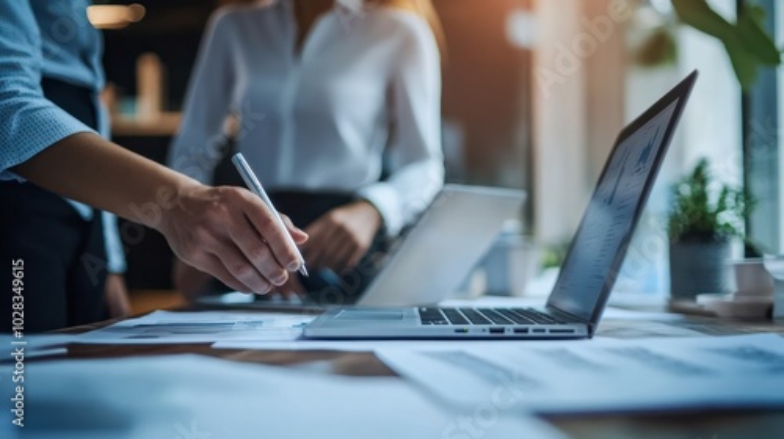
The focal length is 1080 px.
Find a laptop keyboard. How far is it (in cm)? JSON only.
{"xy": [485, 315], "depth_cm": 99.9}
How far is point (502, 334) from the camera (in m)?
0.898
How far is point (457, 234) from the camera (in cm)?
131.3
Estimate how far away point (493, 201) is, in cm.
130.3
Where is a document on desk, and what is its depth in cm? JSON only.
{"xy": [198, 326], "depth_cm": 101.2}
